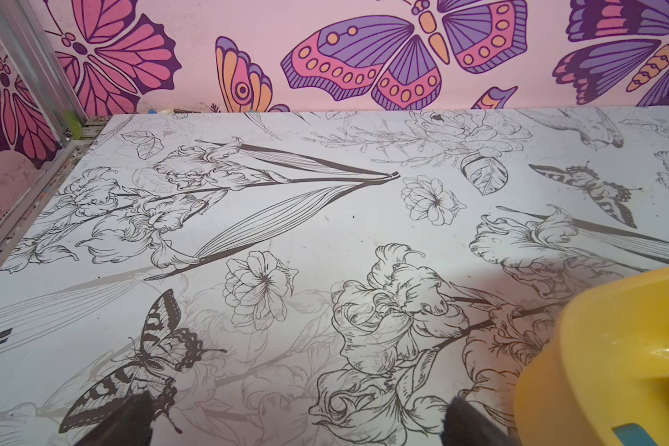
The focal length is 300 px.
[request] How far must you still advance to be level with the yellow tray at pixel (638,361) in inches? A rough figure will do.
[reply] About 3 inches.
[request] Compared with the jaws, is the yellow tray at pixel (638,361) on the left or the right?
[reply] Right.
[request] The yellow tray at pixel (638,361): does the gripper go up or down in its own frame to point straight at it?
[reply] Down.
